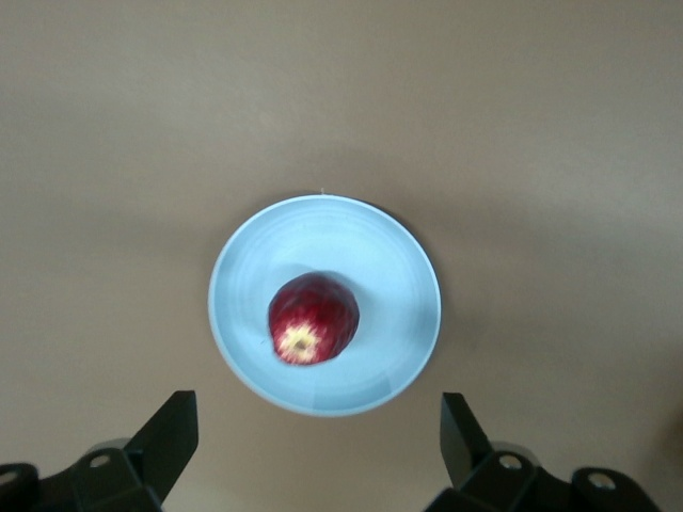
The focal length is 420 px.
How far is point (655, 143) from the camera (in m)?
0.33
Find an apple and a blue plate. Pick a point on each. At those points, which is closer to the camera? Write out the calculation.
Apple: at (314, 315), depth ≈ 29.9 cm
Blue plate: at (343, 237), depth ≈ 35.9 cm
Comparison: 29.9 < 35.9
Answer: apple
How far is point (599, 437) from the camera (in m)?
0.40
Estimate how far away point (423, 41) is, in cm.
32.3
